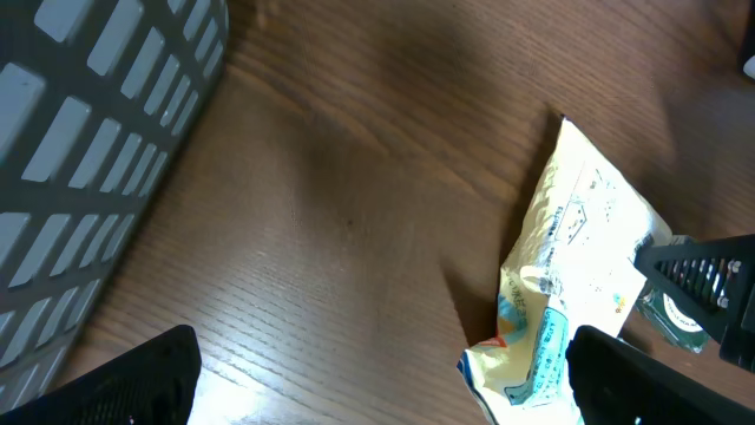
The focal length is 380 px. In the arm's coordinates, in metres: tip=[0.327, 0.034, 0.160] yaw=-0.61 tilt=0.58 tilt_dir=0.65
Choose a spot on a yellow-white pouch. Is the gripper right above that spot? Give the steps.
Yellow-white pouch: pixel (572, 282)
Spot straight below the gripper: (329, 284)
Offset right in the picture ~ 0.153 m
Offset up in the picture ~ 0.004 m
Picture right, in the arm's axes = (cos(yaw), sin(yaw)) = (cos(-0.61), sin(-0.61)) = (0.820, -0.573)
Picture up, in the arm's axes = (-sin(yaw), cos(yaw)) = (0.573, 0.820)
Move = offset right * picture right + offset up * picture up = 0.153 * (0.820, -0.573) + 0.004 * (0.573, 0.820) = (0.128, -0.084) m
Target = tip + move = (0.327, 0.034) + (0.128, -0.084) = (0.455, -0.050) m
Distance to move = sqrt(0.128**2 + (-0.084)**2) = 0.153 m
Lined up (within 0.02 m)? 0.153 >= 0.02, so no
